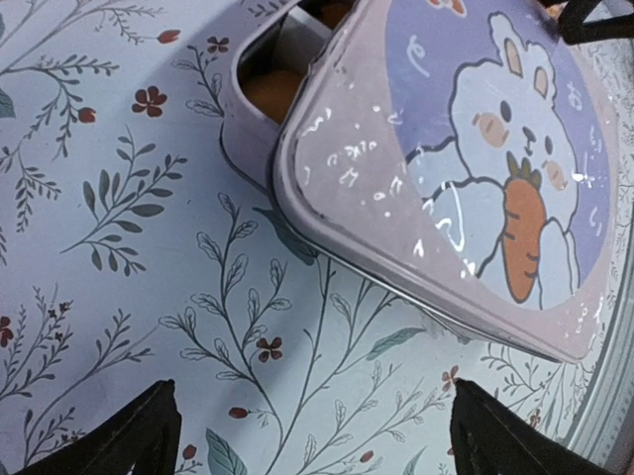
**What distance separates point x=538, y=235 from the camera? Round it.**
12 centimeters.

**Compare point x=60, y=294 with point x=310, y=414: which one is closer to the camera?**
Point x=60, y=294.

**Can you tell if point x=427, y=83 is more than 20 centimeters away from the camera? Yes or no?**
No.

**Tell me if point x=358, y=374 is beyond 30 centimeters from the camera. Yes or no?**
No.

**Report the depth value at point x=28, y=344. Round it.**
11 centimeters.

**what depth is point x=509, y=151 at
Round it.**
11 centimeters.

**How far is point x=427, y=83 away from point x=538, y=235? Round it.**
7 centimeters.

